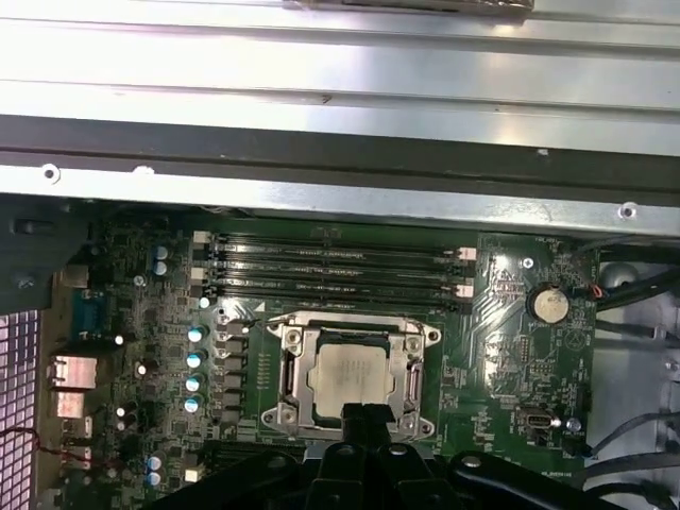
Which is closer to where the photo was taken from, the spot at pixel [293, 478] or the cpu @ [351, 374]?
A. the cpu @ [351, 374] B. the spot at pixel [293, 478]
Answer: B
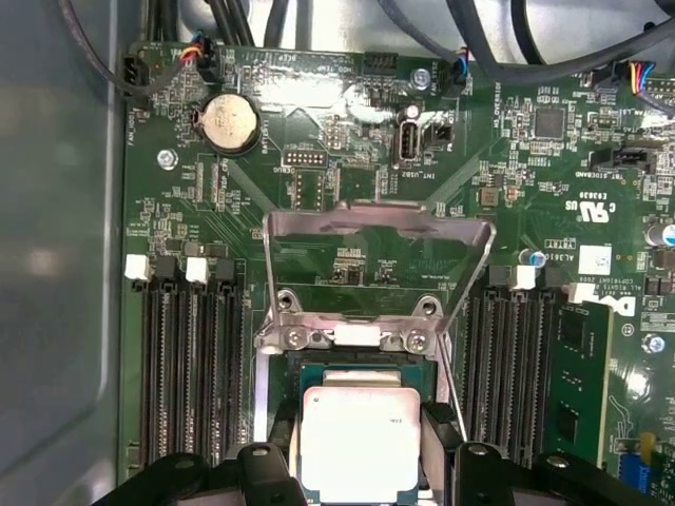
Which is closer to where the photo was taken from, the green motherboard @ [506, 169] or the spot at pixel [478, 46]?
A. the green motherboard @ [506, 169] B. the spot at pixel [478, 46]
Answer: B
